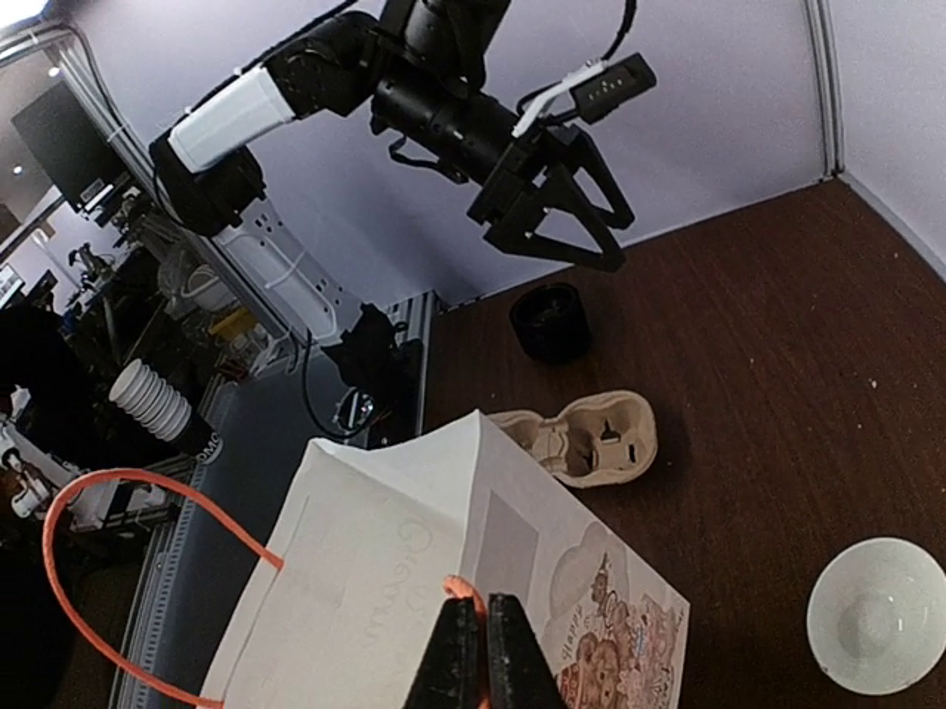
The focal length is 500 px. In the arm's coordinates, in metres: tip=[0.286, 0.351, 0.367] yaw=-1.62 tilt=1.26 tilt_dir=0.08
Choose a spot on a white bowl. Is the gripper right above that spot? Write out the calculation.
White bowl: pixel (878, 597)
Spot straight below the gripper: below the picture
Gap right in the picture ~ 0.199 m
Gap up in the picture ~ 0.037 m
Picture right, in the arm's axes = (cos(yaw), sin(yaw)) = (cos(-1.62), sin(-1.62)) = (-0.049, -0.999)
Picture up, in the arm's axes = (-sin(yaw), cos(yaw)) = (0.999, -0.049)
Move = gap right * picture right + gap up * picture up = 0.199 * (-0.049, -0.999) + 0.037 * (0.999, -0.049) = (0.027, -0.201) m
New position = tip + move = (0.286, 0.351) + (0.027, -0.201) = (0.313, 0.150) m
Distance to move = sqrt(0.027**2 + (-0.201)**2) = 0.203 m
Lined up (within 0.02 m)? 0.203 >= 0.02, so no
